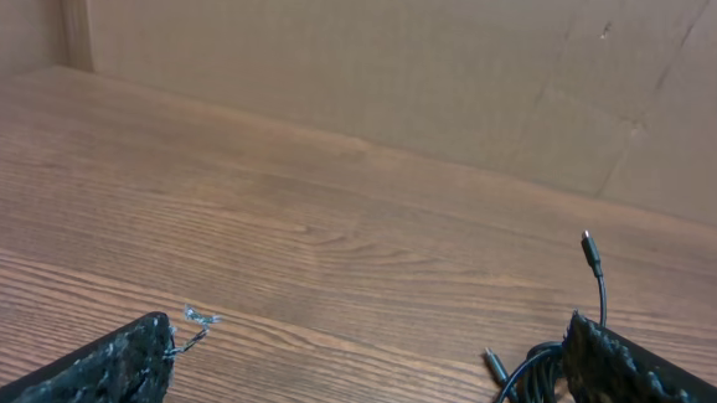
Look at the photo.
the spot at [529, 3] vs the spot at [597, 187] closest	the spot at [529, 3]
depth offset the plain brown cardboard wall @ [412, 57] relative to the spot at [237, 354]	0.278m
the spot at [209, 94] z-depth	0.627m
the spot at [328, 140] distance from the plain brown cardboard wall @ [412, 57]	0.167m
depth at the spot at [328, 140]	0.589m
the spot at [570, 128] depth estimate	0.567m
